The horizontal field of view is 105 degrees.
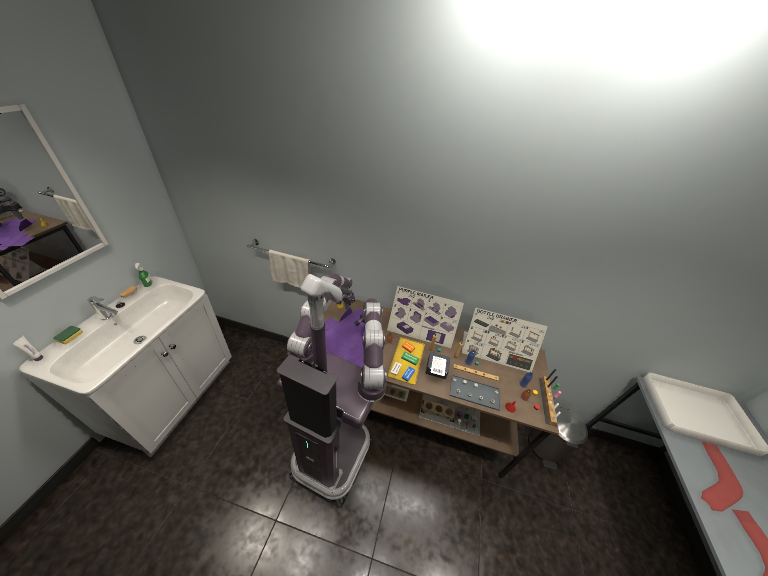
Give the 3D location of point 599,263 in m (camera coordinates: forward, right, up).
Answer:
(1.497, 1.096, 0.125)

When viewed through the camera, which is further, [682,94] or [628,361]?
[628,361]

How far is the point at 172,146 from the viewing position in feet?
5.757

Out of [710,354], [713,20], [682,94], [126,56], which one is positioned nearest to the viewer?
[713,20]

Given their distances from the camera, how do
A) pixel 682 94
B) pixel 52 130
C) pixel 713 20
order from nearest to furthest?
pixel 713 20 → pixel 682 94 → pixel 52 130

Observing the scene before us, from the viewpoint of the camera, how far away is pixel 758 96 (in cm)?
100.1

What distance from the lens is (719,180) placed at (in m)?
1.166

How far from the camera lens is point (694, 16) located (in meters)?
0.933

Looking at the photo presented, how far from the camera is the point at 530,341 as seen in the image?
1.747 meters

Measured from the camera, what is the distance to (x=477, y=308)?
5.823ft

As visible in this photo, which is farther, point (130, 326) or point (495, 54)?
point (130, 326)

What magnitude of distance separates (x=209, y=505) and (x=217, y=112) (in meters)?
2.261

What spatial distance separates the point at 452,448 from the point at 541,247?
1.569 metres

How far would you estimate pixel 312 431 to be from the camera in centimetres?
129.7

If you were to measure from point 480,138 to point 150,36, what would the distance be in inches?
64.53

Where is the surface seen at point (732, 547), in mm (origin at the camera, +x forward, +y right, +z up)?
(1219, 1442, -1074)

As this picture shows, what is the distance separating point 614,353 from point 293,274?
6.943ft

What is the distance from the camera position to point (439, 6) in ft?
3.530

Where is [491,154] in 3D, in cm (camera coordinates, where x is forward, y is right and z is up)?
(132.6, 48.4, 60.1)

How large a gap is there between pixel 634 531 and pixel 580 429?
69.1 cm

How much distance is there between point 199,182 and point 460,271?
1.725 meters

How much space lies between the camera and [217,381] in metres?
2.384

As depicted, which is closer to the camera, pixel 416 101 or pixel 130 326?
pixel 416 101
